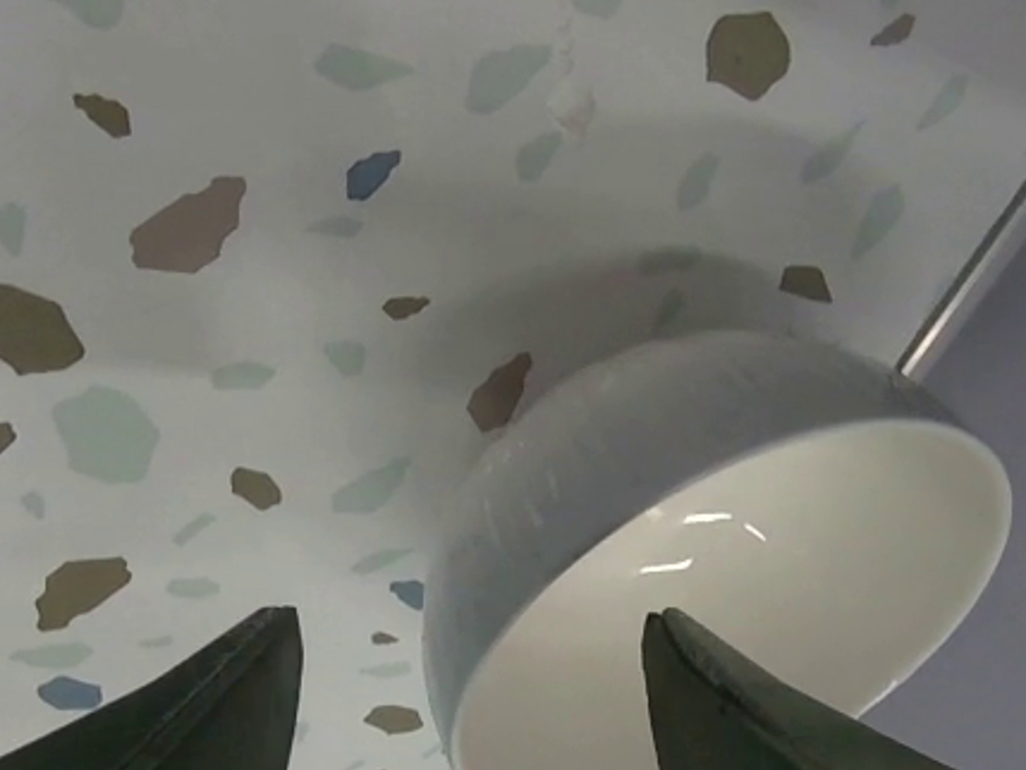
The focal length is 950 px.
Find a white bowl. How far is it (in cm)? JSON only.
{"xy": [847, 517], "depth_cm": 20.4}
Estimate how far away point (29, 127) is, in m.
0.138
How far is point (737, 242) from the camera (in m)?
0.197
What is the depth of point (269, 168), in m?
0.154
